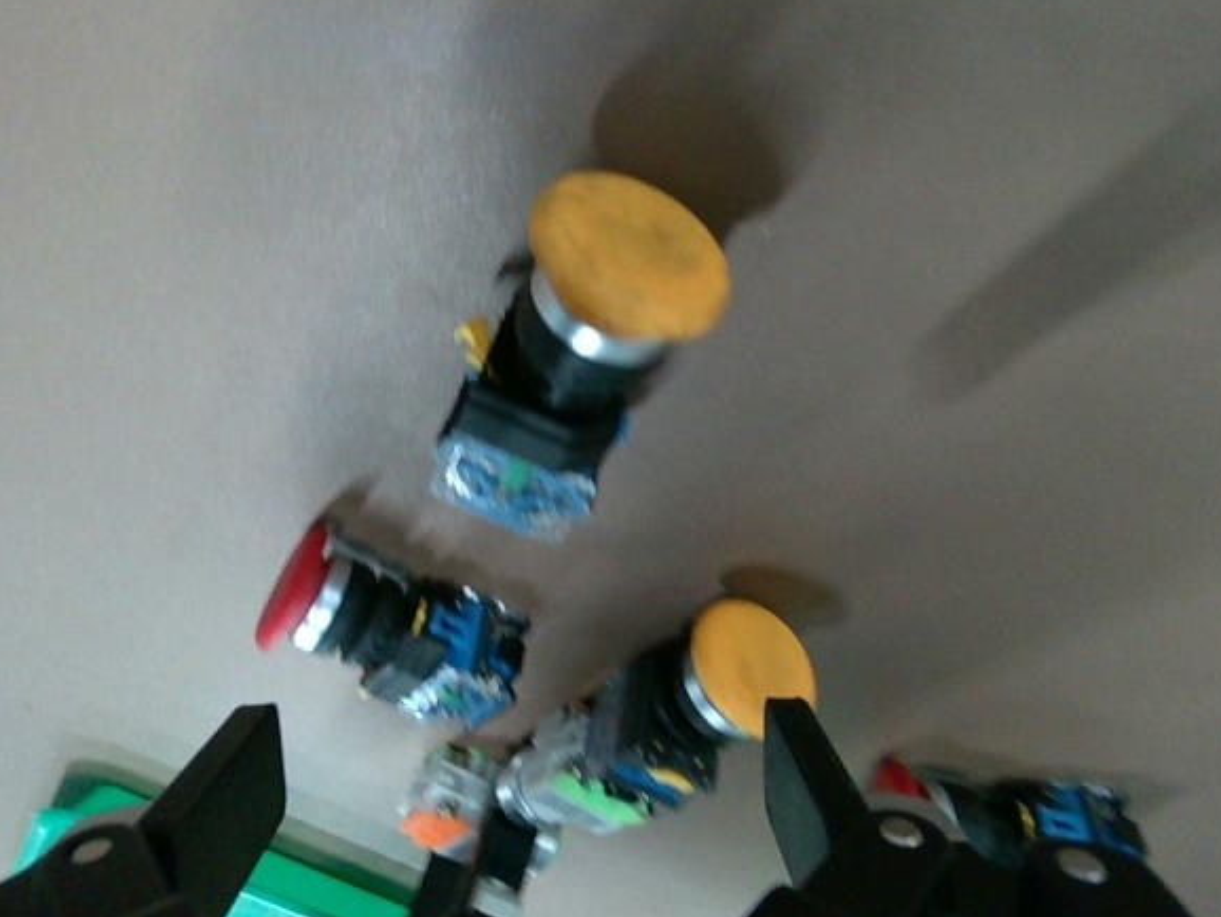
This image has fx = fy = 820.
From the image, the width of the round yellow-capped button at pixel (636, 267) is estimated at 37 mm.
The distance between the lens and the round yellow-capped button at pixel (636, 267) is 139 mm.
